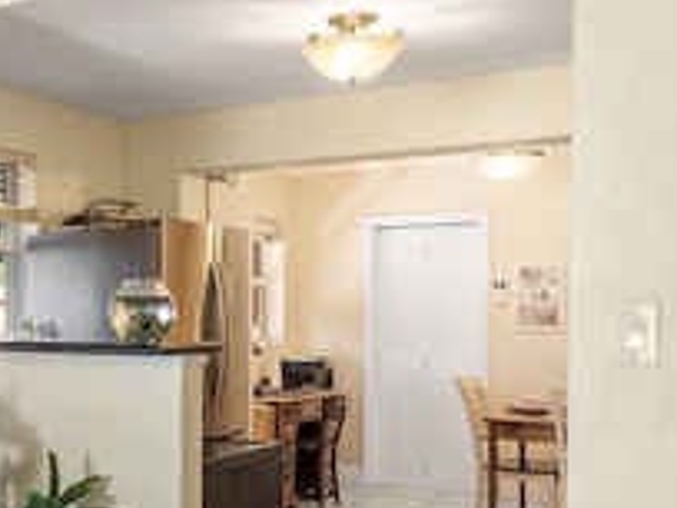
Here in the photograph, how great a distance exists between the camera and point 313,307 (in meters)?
8.38

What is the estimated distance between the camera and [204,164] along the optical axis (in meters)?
6.00

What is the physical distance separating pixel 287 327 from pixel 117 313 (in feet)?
17.6

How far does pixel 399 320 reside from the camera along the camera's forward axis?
8129mm

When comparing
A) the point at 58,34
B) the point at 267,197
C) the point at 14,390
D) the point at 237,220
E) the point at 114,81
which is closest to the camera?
the point at 14,390

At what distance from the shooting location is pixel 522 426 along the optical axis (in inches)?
239

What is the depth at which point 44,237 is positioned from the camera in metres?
5.32

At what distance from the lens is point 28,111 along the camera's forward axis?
210 inches

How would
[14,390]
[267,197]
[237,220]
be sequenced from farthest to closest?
1. [267,197]
2. [237,220]
3. [14,390]

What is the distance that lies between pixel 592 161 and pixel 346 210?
5901 mm

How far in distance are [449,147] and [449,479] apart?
10.8ft

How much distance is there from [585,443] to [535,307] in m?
5.34

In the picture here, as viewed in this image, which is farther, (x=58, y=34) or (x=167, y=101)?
(x=167, y=101)

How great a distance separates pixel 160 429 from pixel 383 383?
5457 millimetres

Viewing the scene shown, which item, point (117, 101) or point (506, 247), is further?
point (506, 247)

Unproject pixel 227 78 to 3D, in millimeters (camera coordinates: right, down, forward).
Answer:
(-574, -883, 5185)

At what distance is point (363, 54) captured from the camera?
4.01 m

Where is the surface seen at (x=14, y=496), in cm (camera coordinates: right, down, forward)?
(-98, 74, 299)

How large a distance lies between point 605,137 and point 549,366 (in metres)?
5.39

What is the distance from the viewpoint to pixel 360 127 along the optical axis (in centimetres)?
565

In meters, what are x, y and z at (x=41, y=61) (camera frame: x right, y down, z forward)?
(-1.39, -0.91, 4.66)

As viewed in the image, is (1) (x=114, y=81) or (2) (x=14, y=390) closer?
(2) (x=14, y=390)

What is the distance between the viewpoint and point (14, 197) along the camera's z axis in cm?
532
